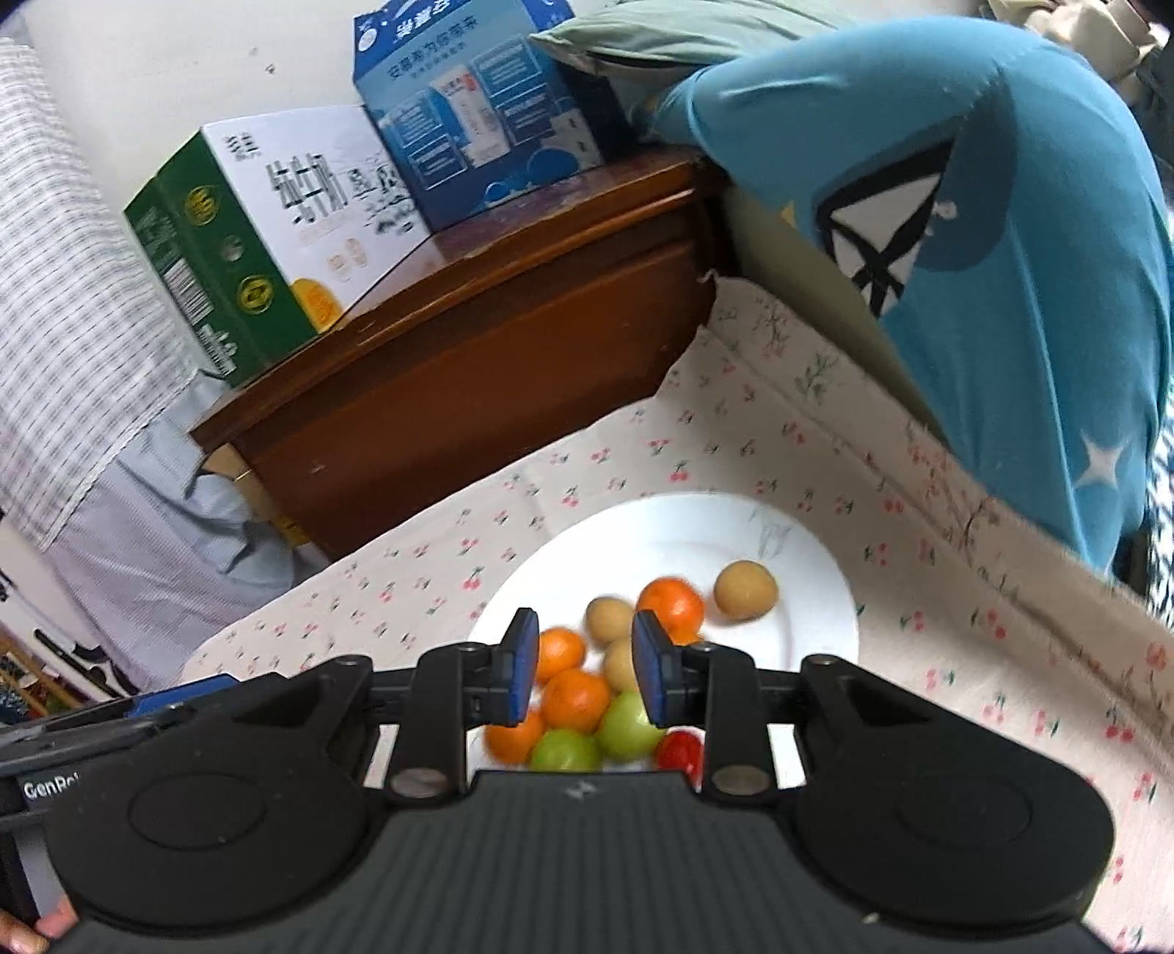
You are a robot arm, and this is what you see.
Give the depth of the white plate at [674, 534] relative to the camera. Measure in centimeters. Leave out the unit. 30
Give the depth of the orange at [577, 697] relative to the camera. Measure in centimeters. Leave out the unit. 23
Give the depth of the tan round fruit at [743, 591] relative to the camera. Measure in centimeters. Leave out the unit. 24
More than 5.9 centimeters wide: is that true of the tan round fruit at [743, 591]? no
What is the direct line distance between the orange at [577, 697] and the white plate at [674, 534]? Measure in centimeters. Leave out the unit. 11
